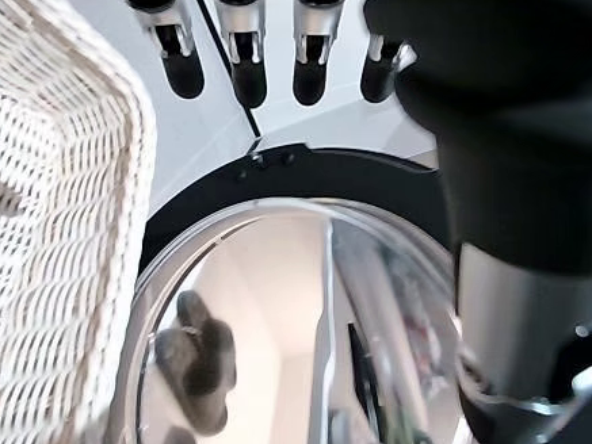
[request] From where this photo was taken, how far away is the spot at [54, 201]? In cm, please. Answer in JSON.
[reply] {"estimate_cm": 25.9}
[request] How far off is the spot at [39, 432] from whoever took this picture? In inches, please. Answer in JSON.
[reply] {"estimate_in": 7.7}
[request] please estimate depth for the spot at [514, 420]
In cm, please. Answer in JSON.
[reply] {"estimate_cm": 8.9}
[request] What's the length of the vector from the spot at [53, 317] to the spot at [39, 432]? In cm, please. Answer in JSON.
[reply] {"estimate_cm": 5.6}
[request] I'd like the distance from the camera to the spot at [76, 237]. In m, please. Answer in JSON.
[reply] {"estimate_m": 0.245}
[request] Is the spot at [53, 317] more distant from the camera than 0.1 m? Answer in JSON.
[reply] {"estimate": true}
